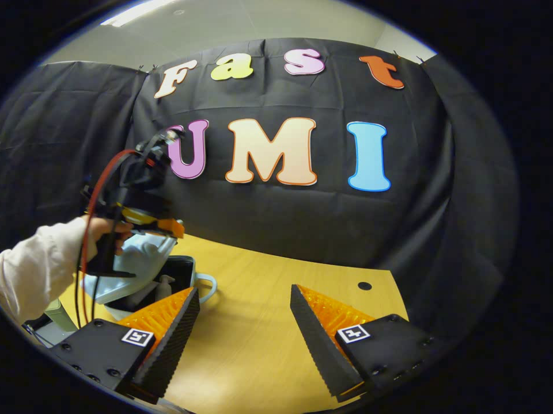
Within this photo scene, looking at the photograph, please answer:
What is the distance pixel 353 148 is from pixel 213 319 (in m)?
0.788

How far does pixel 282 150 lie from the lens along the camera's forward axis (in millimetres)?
695

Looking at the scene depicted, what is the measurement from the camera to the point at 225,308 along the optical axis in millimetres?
409

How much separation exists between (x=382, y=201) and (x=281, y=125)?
52.6 centimetres

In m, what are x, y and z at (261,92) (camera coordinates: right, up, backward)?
(-0.041, 0.609, -0.704)

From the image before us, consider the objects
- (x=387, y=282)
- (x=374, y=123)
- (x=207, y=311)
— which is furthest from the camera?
(x=374, y=123)

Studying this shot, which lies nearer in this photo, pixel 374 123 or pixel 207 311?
pixel 207 311

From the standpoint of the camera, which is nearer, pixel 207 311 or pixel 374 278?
pixel 207 311

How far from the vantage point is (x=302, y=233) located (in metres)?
0.712

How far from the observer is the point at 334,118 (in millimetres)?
658

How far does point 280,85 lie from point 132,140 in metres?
0.906

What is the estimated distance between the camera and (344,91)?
0.639 m

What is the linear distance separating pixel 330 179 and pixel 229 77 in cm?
79.0

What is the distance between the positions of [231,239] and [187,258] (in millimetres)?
280

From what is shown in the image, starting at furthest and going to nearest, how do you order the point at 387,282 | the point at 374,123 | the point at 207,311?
the point at 374,123 > the point at 387,282 > the point at 207,311

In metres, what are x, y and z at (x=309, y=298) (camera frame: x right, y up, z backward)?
(0.027, -0.076, -0.120)

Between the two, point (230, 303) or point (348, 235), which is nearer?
point (230, 303)

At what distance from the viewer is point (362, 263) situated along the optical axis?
0.684 meters

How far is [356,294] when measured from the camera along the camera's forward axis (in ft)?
1.608

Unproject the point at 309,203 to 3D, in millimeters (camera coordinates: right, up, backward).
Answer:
(126, 14, -688)

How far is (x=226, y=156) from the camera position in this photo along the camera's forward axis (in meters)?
0.726

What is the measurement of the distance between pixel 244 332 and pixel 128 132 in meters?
1.291

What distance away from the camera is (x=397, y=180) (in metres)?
0.609
